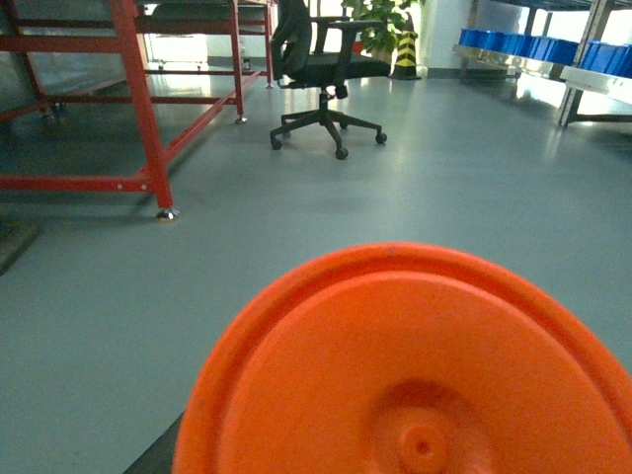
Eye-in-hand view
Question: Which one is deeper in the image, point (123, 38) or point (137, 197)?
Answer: point (137, 197)

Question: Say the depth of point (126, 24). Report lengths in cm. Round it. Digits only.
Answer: 107

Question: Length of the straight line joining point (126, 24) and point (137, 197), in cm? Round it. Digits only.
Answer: 66

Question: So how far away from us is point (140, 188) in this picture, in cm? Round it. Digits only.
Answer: 133

